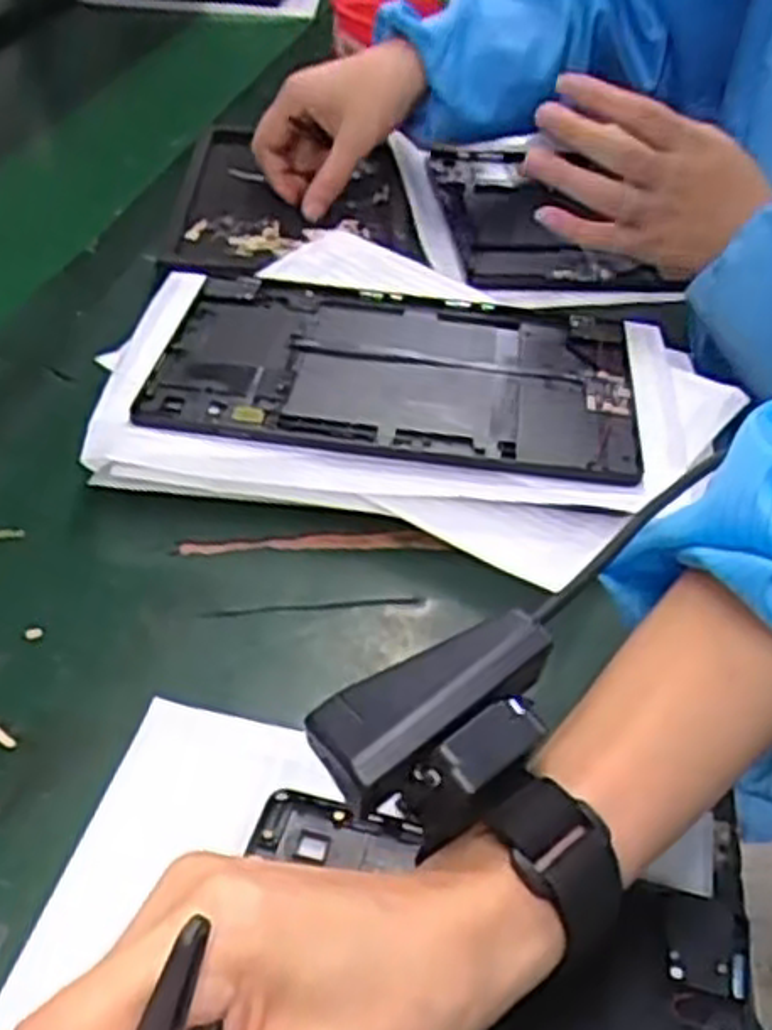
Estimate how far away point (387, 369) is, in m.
0.55
